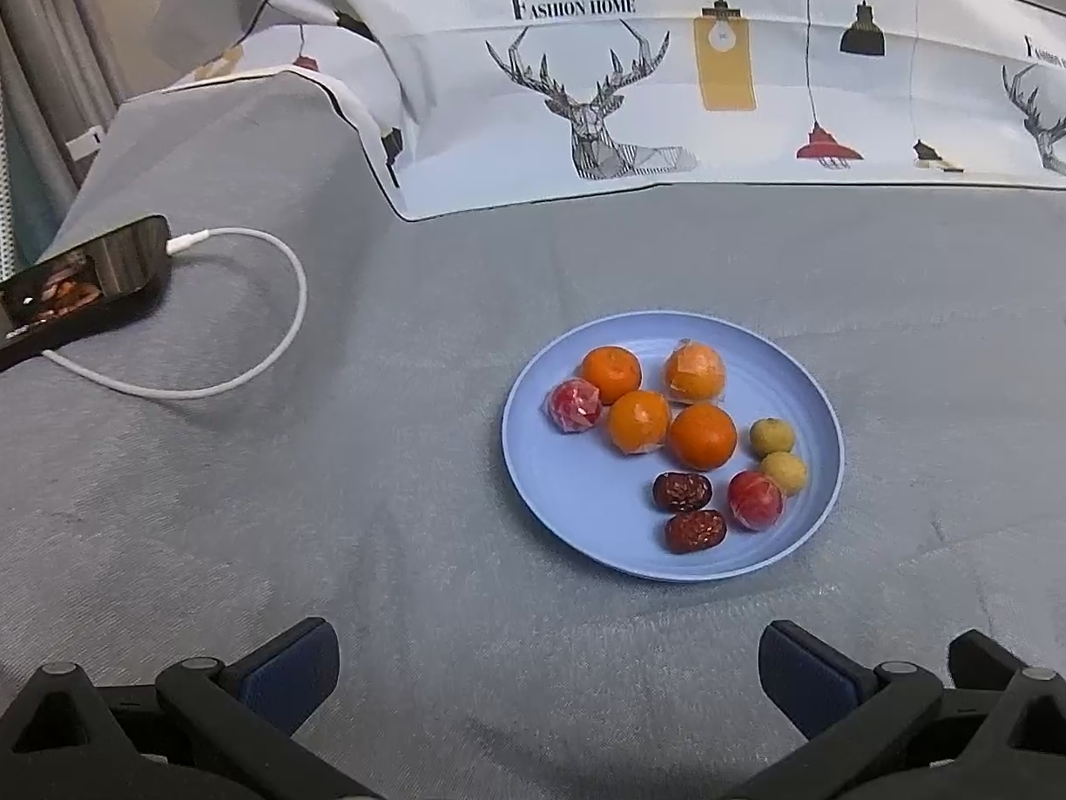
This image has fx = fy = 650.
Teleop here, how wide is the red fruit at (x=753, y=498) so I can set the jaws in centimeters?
Just about 3.3 centimeters.
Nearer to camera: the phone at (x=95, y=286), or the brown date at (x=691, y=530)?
It looks like the phone is nearer.
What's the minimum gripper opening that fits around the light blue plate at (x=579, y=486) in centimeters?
About 19.9 centimeters, judging by the image.
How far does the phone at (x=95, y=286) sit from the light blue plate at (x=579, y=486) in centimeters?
About 28.3 centimeters.
